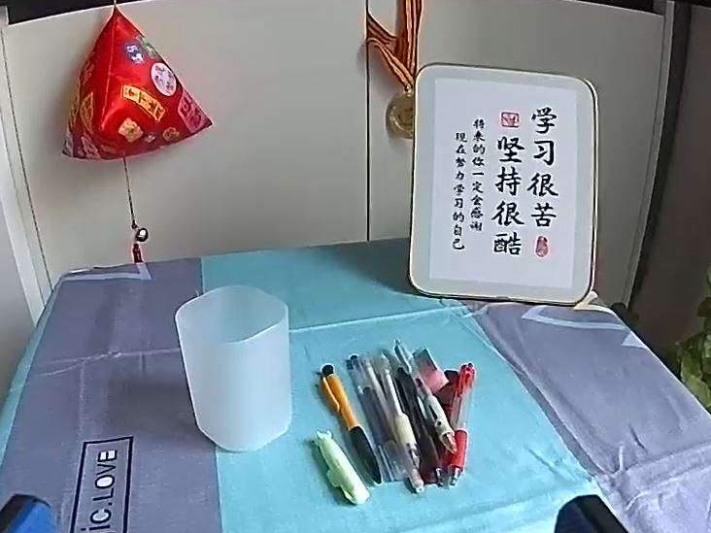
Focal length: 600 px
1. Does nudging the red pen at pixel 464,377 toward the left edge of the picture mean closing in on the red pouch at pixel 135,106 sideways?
yes
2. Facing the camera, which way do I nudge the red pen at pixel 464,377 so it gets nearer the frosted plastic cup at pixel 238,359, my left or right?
right
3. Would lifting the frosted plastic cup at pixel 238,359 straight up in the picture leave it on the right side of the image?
no
